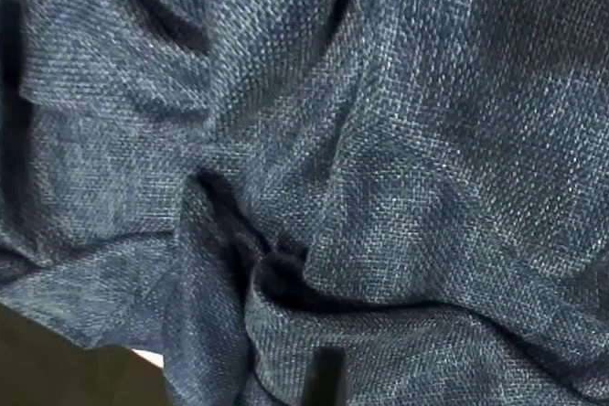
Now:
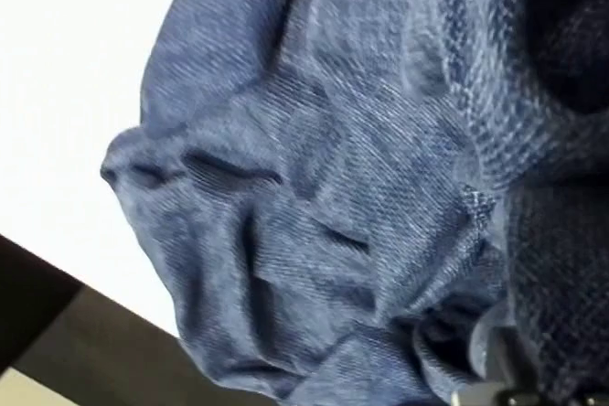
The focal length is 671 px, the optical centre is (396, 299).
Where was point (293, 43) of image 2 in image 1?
out of view
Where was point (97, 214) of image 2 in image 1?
out of view
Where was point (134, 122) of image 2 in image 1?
out of view
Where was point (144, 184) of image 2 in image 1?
out of view
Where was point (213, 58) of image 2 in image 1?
out of view
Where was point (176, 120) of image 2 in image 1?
out of view
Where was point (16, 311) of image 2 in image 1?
out of view
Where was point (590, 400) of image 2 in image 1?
on the gripper
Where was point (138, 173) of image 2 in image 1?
out of view
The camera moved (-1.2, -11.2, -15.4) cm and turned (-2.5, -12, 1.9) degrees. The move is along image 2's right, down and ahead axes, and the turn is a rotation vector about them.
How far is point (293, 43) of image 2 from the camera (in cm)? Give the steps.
In image 1: out of view, so can't triangulate
Depth by eye ≈ 43.1 cm
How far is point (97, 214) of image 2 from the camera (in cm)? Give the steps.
In image 1: out of view, so can't triangulate
Depth by eye ≈ 63.2 cm
